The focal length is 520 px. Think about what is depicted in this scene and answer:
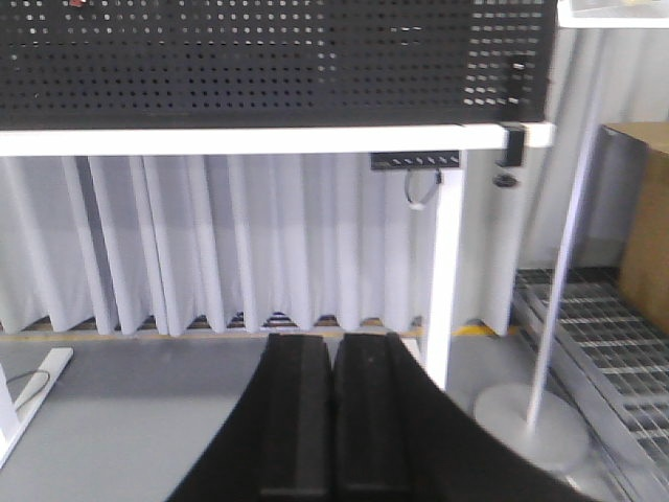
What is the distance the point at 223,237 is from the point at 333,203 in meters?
0.36

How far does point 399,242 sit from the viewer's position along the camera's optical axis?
1.58 meters

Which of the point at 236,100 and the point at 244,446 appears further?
the point at 236,100

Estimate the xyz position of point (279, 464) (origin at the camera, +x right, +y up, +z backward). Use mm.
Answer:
(-8, -33, -74)

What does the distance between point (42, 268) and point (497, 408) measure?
137.0 cm

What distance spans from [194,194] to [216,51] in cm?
83.9

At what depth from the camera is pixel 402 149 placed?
0.73 m

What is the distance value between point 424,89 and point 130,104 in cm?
40.8

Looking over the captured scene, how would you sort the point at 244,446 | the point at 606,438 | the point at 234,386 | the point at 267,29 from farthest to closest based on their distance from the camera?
1. the point at 234,386
2. the point at 606,438
3. the point at 267,29
4. the point at 244,446

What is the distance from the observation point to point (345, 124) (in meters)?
0.74

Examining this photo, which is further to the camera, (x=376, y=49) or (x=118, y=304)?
(x=118, y=304)

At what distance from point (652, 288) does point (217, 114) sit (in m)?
1.27

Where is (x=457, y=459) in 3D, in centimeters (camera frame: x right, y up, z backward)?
(1.7, -3.1, -7.2)

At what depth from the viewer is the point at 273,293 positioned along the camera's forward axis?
1690 millimetres

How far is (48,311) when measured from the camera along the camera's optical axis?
164.3 cm

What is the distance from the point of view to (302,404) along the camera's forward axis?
0.09 metres

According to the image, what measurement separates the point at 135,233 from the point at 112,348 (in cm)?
39.3

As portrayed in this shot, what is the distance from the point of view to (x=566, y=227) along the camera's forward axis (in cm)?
111.4

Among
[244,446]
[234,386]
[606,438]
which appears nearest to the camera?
[244,446]

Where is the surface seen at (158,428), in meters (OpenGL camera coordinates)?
(-0.456, -0.502, -1.349)

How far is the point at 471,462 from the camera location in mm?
71

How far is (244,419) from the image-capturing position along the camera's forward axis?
0.278ft

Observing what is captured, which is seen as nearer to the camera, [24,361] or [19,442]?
[19,442]
